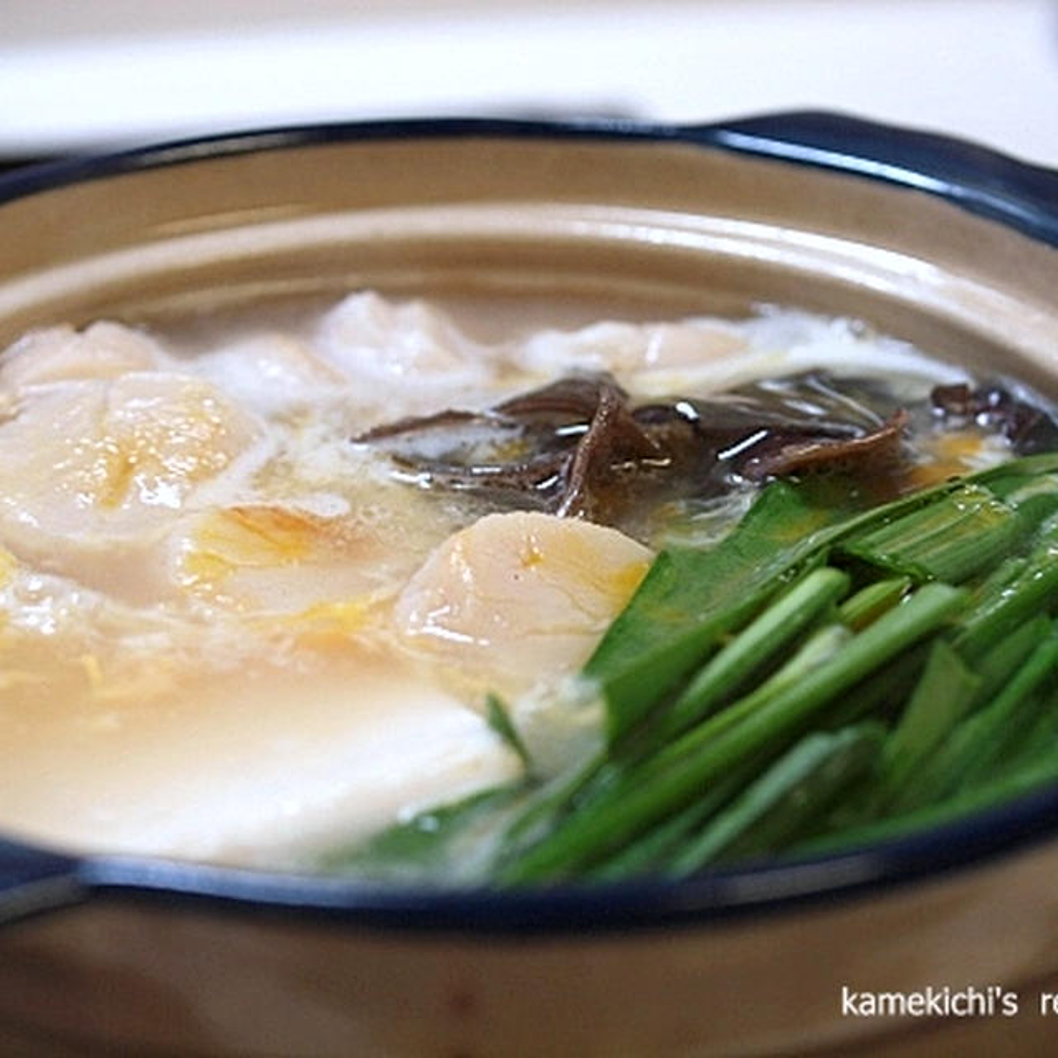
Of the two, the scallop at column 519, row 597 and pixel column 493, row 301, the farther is pixel column 493, row 301.
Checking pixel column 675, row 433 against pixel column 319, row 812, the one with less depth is pixel column 319, row 812.
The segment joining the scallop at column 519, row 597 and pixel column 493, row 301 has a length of 14.0cm.
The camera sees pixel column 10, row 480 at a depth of 46.5cm.
